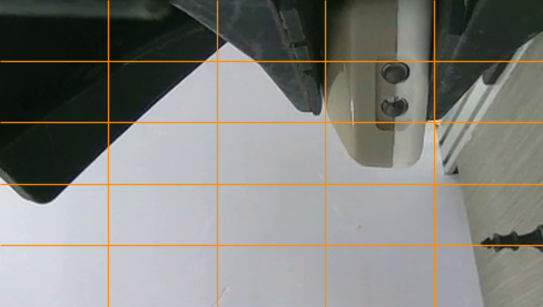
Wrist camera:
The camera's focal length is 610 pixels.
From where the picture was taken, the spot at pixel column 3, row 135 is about 19 centimeters away.
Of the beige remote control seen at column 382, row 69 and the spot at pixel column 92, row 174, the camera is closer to the beige remote control seen at column 382, row 69.
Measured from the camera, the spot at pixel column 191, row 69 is 20 centimeters away.
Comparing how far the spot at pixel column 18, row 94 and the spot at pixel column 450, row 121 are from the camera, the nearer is the spot at pixel column 18, row 94.
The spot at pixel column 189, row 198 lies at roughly 80 centimeters from the camera.
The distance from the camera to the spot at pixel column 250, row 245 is 76 centimeters.
